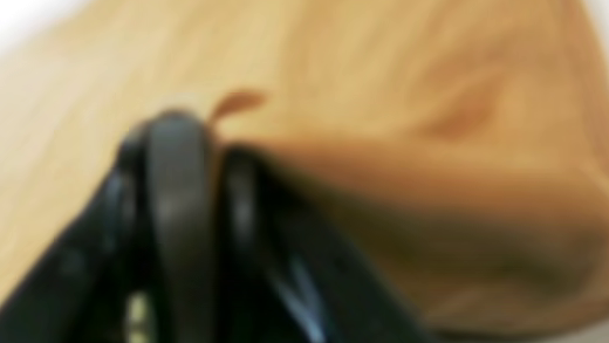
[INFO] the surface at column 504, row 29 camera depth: 27.1 centimetres
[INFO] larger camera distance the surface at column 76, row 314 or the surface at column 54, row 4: The surface at column 54, row 4
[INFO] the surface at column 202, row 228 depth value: 9.3 centimetres
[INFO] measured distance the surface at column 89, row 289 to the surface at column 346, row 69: 23.1 centimetres
